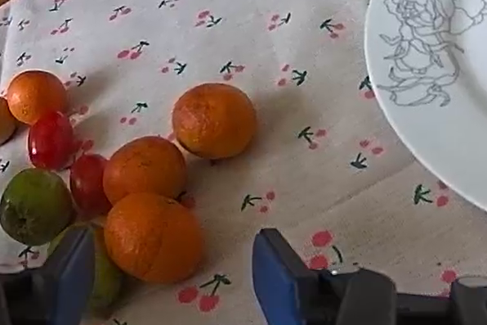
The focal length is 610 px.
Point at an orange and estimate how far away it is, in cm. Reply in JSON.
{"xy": [151, 233], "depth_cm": 19.1}
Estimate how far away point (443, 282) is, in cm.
15.6
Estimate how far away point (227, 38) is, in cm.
28.8
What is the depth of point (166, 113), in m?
0.271
